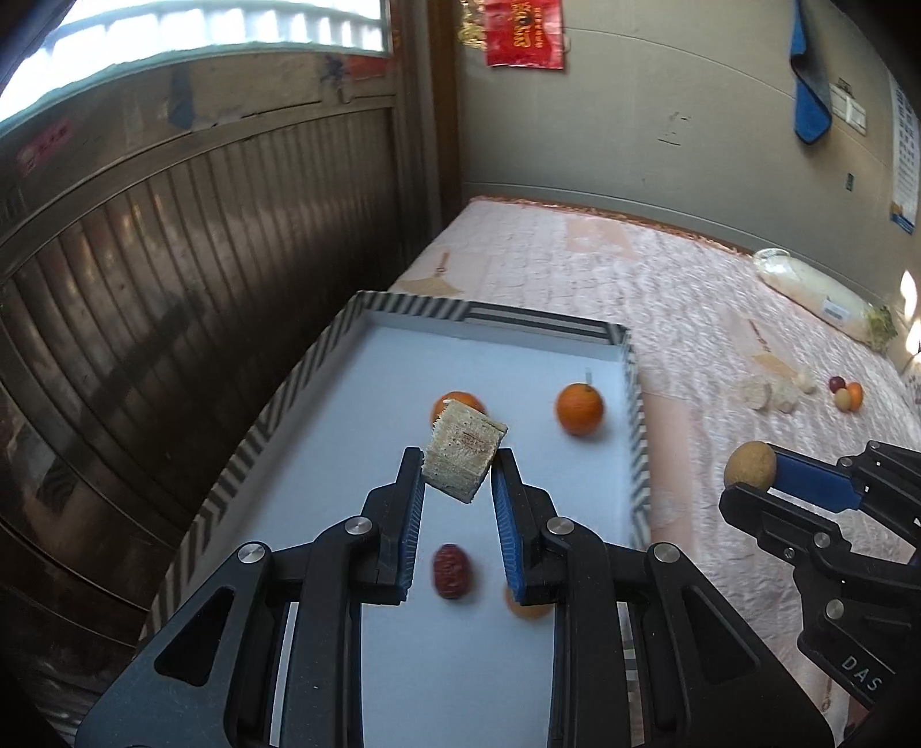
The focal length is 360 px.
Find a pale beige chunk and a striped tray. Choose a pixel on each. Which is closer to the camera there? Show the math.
Pale beige chunk: pixel (464, 456), depth ≈ 10.6 cm
Striped tray: pixel (398, 305), depth ≈ 29.0 cm
Comparison: 10.6 < 29.0
Closer: pale beige chunk
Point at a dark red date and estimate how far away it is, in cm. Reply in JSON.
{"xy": [452, 579], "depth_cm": 14.7}
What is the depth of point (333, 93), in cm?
31.8
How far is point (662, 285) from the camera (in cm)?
36.5
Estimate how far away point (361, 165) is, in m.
0.446
